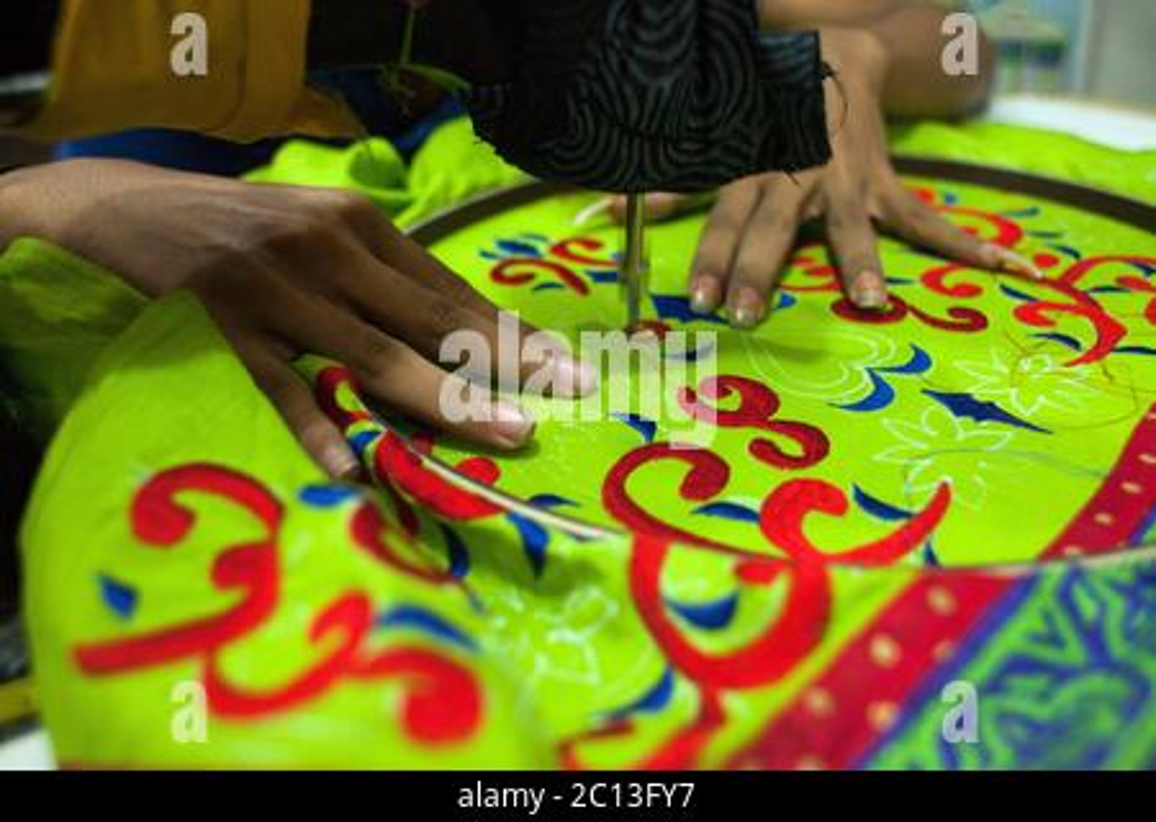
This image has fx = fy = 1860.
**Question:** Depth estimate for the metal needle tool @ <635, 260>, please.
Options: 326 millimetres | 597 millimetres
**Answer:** 597 millimetres

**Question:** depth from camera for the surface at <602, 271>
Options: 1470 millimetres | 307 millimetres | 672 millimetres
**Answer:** 672 millimetres

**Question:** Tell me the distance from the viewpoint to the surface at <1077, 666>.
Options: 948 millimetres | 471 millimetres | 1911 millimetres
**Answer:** 471 millimetres

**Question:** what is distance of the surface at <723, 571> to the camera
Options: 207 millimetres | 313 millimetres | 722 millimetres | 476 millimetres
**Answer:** 476 millimetres

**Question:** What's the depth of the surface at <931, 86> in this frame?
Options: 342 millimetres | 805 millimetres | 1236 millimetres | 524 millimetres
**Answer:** 805 millimetres

